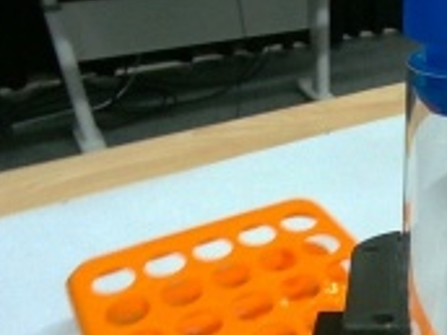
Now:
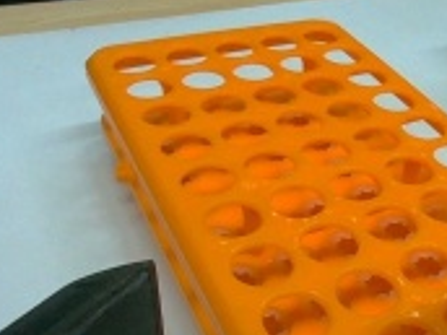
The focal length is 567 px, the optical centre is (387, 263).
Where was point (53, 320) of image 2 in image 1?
on the gripper
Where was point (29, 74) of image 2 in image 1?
[20, 261]
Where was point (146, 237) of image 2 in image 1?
out of view
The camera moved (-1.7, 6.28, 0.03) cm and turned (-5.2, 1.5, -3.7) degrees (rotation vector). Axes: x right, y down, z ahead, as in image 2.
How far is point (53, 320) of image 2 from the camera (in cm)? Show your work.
Match in image 1: it moves with the camera, so can't triangulate
Depth by eye ≈ 6.9 cm
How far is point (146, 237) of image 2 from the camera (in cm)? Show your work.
Match in image 1: out of view, so can't triangulate
Depth by eye ≈ 23.6 cm
